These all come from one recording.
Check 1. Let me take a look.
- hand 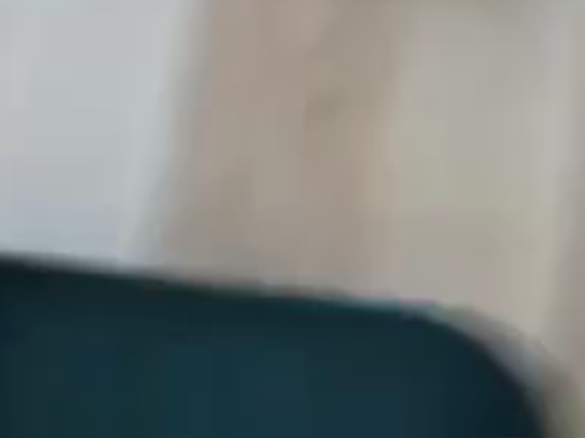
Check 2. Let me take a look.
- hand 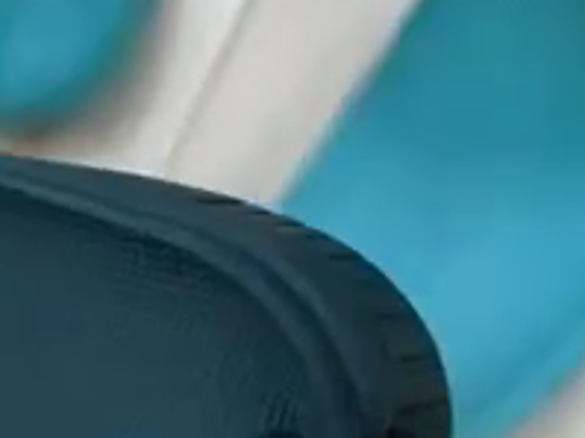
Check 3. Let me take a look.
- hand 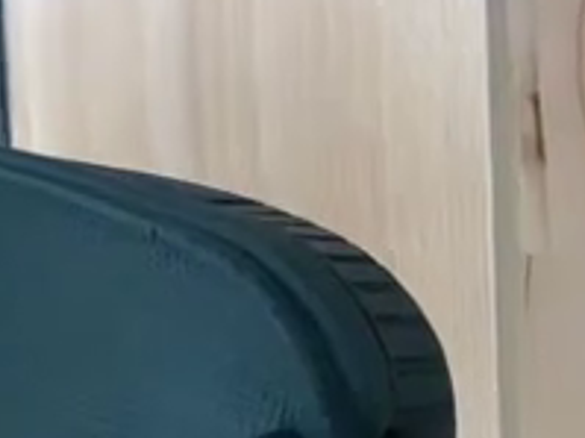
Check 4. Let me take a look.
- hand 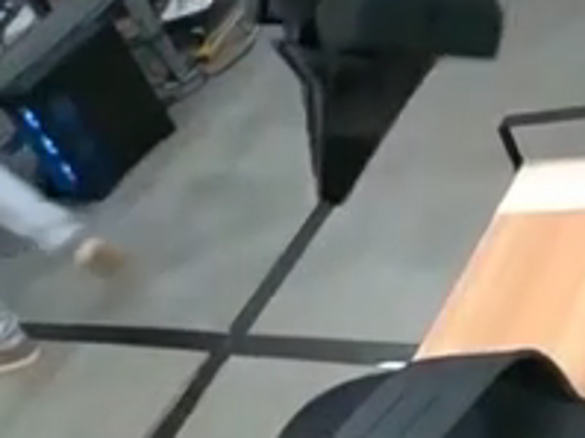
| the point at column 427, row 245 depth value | 241.7 centimeters |
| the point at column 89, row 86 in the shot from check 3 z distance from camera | 33.3 centimeters |
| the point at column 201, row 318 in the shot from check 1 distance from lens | 18.6 centimeters |
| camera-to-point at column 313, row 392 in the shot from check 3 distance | 10.2 centimeters |
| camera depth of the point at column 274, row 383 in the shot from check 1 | 18.5 centimeters |
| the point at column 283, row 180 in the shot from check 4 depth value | 305.0 centimeters |
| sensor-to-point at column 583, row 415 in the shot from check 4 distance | 38.8 centimeters |
